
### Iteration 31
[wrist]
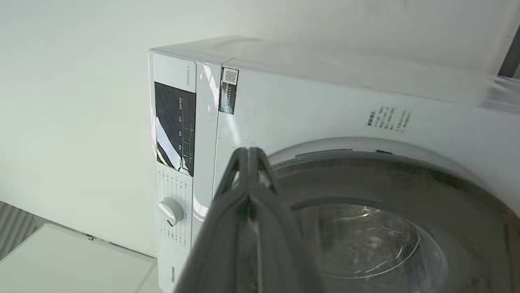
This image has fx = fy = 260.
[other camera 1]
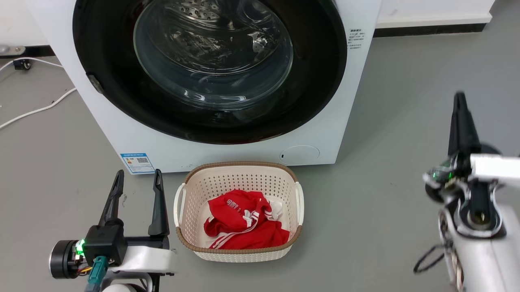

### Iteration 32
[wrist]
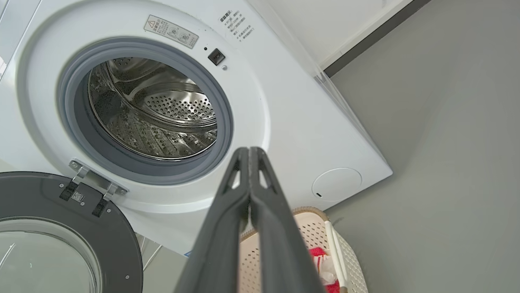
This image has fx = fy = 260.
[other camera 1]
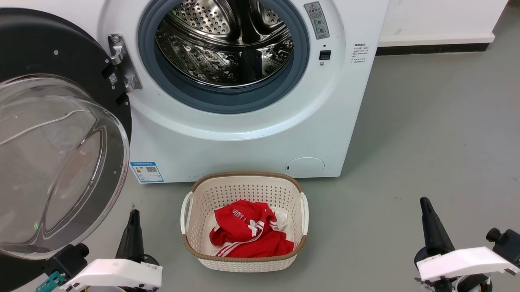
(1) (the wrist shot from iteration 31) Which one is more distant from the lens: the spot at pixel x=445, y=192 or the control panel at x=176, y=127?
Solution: The control panel at x=176, y=127
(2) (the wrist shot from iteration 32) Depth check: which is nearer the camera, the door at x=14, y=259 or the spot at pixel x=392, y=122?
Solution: The door at x=14, y=259
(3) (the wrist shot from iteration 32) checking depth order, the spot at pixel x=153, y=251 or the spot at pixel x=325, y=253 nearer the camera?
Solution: The spot at pixel x=325, y=253
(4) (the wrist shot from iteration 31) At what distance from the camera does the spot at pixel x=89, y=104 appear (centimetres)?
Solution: 113.2 cm
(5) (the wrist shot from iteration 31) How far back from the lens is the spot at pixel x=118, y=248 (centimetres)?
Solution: 149.6 cm
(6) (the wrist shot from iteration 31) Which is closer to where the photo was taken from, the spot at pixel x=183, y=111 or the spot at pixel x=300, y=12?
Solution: The spot at pixel x=183, y=111
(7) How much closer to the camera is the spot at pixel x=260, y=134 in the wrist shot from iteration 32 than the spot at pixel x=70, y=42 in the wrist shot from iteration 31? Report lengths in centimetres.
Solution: 49.5 cm
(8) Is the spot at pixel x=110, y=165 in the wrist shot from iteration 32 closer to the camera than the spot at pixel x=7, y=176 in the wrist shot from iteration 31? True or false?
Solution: True
